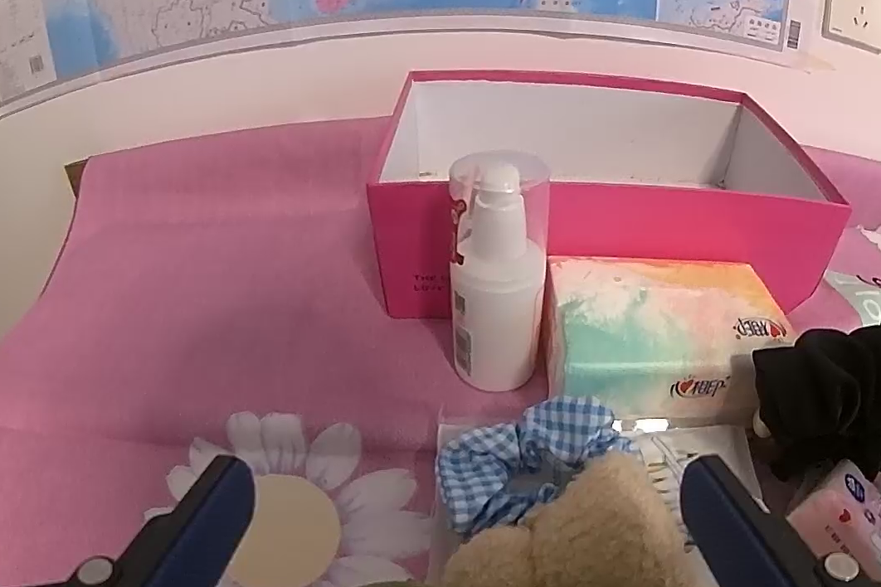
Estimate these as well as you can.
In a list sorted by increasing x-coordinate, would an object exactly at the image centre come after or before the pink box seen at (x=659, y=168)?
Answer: before
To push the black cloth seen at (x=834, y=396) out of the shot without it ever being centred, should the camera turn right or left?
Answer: left
